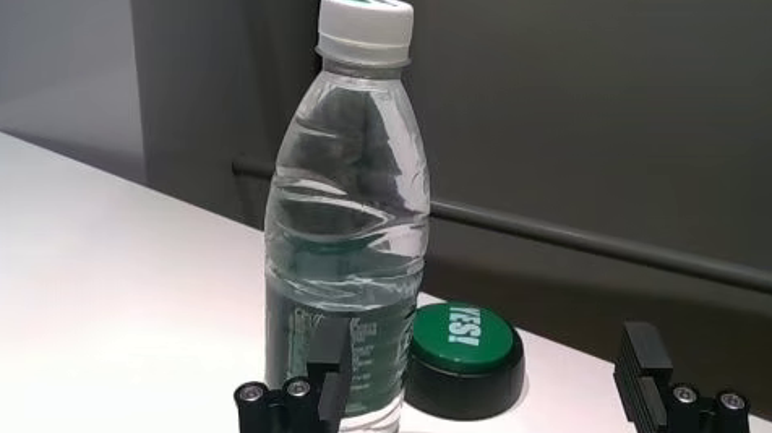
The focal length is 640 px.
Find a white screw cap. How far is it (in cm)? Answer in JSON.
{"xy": [365, 30], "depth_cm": 19.2}
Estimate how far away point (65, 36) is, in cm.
57.9
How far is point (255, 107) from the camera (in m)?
0.797
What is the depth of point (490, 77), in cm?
85.1
